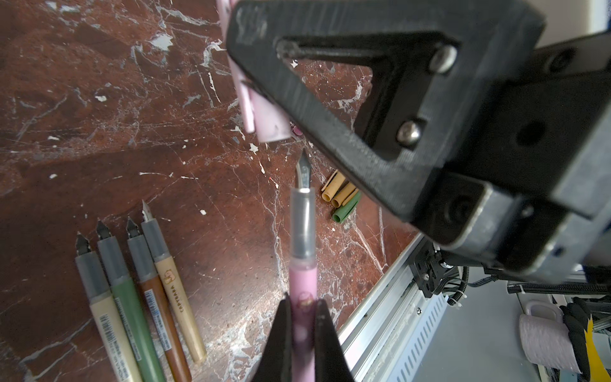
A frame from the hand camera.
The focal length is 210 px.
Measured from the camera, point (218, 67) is 23.3 cm away.
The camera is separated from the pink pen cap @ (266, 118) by 7.5 cm.
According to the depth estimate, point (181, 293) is 16.4 cm from the camera.
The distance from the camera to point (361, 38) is 6.7 cm.
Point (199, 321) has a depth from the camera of 17.6 cm.
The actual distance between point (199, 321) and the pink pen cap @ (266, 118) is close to 17.5 cm.
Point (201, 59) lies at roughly 22.5 cm from the camera.
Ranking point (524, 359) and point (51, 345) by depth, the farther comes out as point (524, 359).
